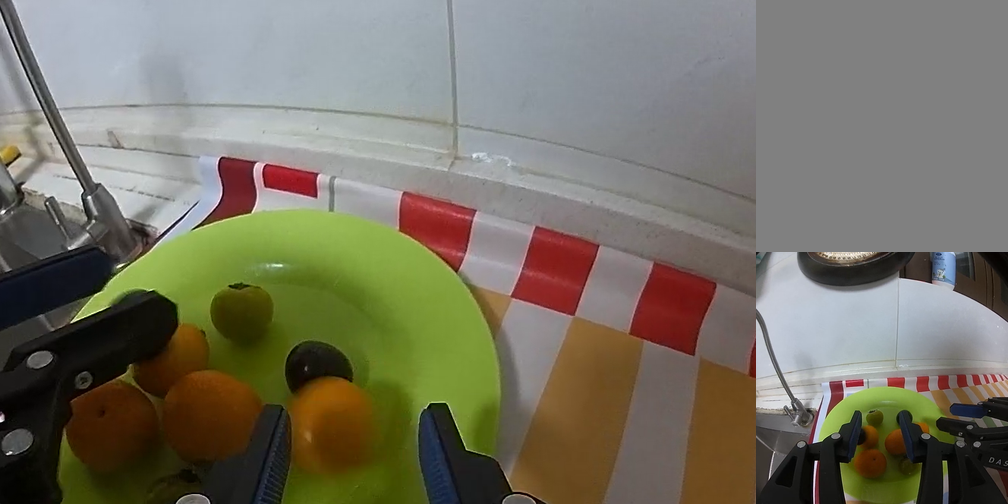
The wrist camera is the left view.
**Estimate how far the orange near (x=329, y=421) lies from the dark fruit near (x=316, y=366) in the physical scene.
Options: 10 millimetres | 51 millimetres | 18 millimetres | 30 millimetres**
30 millimetres

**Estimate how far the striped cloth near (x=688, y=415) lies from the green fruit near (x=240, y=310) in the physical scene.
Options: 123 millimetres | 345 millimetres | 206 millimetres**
206 millimetres

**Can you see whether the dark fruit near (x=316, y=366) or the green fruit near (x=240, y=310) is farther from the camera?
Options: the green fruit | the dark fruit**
the green fruit

